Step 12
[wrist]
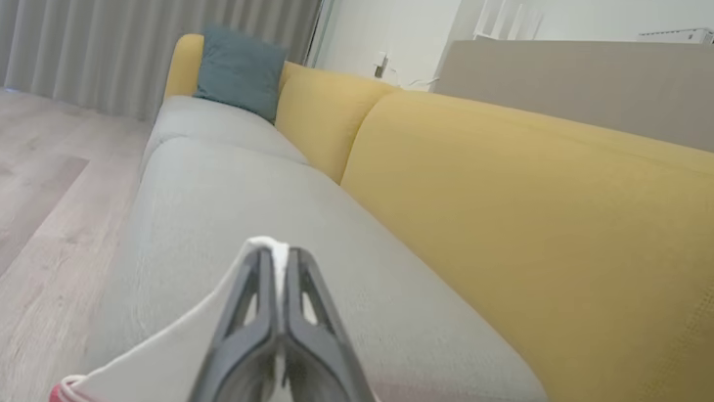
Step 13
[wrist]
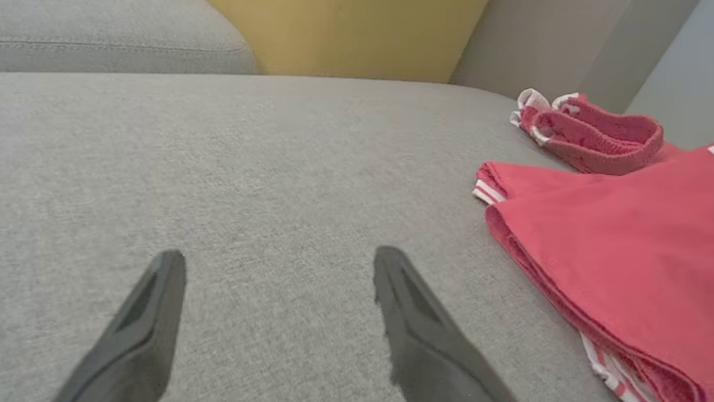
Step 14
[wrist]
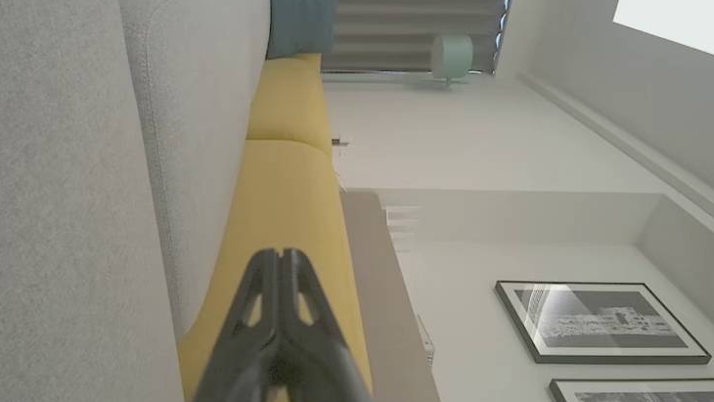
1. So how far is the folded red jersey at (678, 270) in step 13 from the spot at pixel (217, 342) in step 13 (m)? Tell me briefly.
Around 0.23 metres.
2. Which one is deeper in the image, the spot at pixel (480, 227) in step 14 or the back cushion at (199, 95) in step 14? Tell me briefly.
The spot at pixel (480, 227) in step 14 is further.
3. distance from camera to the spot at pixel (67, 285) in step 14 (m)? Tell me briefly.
It's about 0.24 metres away.
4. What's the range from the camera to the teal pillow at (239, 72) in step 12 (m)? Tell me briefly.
Its depth is about 2.51 metres.
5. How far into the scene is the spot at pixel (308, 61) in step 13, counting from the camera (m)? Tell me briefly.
0.64 metres.
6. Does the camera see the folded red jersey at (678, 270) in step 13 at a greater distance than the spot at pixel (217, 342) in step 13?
Yes
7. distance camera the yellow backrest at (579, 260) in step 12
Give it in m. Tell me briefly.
That's 0.72 metres.
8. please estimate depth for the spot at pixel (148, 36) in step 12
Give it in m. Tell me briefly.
Estimated at 3.16 metres.
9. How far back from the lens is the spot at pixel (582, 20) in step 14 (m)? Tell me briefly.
I'd estimate 3.40 metres.
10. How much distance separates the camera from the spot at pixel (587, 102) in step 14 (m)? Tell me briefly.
Close to 3.29 metres.
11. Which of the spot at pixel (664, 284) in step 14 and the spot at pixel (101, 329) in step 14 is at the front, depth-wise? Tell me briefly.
The spot at pixel (101, 329) in step 14, it seems.
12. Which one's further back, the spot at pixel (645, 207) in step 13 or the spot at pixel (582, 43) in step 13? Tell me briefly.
I'd go with the spot at pixel (582, 43) in step 13.
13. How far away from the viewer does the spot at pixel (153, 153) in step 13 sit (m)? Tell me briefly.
0.24 metres or so.
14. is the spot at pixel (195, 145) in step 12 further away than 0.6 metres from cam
Yes
